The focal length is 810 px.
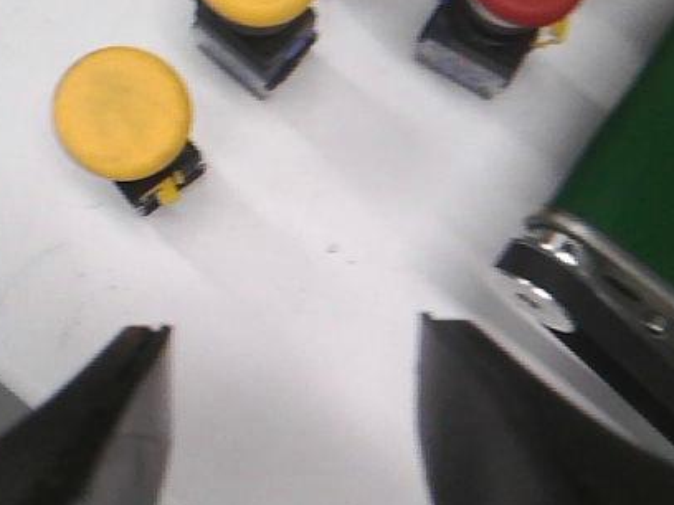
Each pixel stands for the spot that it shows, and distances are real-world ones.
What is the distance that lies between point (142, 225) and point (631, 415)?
18.7 cm

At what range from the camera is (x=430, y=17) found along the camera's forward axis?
295 mm

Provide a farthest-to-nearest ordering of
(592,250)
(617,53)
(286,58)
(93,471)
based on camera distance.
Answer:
(617,53)
(286,58)
(592,250)
(93,471)

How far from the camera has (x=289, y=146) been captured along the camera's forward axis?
0.979 ft

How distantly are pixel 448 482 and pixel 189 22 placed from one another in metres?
0.232

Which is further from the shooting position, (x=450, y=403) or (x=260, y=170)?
(x=260, y=170)

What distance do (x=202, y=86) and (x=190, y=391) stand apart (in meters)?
0.111

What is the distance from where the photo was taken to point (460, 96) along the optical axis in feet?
1.011

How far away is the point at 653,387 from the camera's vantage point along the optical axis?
0.246 metres

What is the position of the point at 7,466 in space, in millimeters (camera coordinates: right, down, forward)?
(-32, 21, 79)

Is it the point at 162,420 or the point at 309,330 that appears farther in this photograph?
the point at 309,330

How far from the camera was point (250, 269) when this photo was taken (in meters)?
0.292

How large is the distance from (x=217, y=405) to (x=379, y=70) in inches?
5.39

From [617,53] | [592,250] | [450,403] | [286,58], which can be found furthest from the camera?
[617,53]

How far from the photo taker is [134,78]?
220mm

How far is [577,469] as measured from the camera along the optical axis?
0.081 metres

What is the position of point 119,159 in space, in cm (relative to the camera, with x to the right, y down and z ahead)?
(-5.9, -2.5, 21.7)

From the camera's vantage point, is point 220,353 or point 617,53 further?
point 617,53

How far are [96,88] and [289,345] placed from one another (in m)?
0.118

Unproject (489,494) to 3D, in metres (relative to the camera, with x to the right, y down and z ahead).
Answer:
(0.017, 0.028, 0.097)

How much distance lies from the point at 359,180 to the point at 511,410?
210 millimetres

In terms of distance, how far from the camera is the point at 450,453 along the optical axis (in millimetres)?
112

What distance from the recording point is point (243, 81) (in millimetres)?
292
